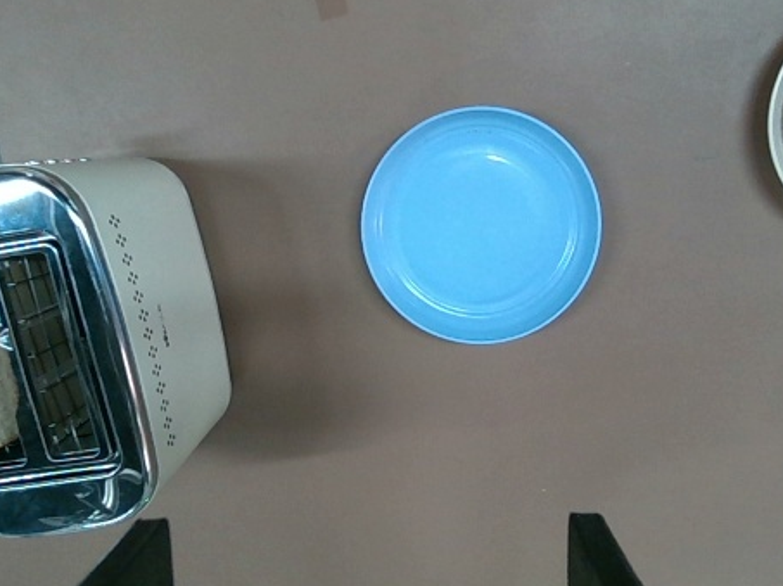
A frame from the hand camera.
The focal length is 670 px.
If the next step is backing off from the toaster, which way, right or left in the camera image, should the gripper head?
right
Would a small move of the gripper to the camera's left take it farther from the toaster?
no
